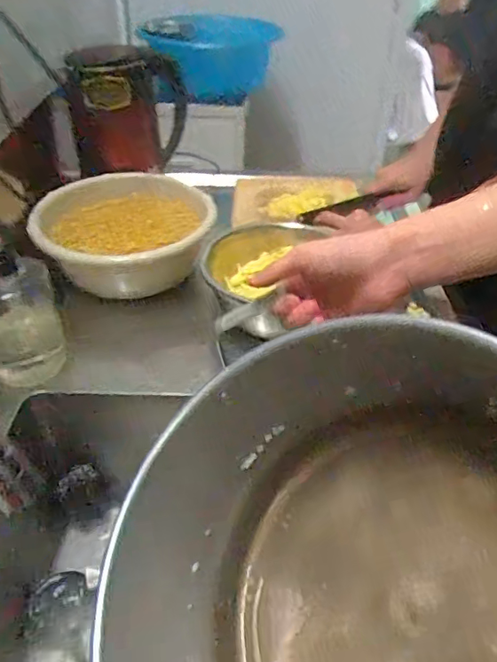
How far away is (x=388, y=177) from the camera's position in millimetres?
931

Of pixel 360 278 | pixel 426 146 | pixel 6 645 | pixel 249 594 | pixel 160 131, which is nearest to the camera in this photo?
pixel 360 278

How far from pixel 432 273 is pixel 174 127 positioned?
93.9 centimetres

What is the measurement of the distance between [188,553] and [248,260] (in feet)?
1.414

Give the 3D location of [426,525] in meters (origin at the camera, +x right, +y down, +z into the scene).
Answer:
(0.164, 0.179, 0.484)

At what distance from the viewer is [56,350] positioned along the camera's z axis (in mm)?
679

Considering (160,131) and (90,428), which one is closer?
(90,428)

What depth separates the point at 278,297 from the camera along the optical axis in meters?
0.457

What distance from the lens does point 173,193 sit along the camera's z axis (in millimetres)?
869

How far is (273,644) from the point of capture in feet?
1.618

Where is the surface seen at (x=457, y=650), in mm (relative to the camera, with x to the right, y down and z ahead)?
(169, 259, 425)

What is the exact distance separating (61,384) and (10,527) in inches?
8.42

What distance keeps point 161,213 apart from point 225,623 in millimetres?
594

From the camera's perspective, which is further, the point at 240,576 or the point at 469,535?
the point at 240,576

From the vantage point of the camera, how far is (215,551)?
53.2 centimetres

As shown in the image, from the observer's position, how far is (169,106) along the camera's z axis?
1.126 m

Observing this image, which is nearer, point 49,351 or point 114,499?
point 49,351

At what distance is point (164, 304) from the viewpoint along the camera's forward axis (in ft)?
2.508

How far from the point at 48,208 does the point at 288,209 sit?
423 millimetres

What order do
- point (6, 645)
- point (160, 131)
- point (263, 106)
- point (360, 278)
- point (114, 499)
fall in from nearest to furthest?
point (360, 278)
point (6, 645)
point (114, 499)
point (160, 131)
point (263, 106)

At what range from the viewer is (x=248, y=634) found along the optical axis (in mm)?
501

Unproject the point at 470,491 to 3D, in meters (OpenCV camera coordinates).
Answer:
(0.201, 0.145, 0.475)

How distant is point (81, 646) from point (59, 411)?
0.955ft
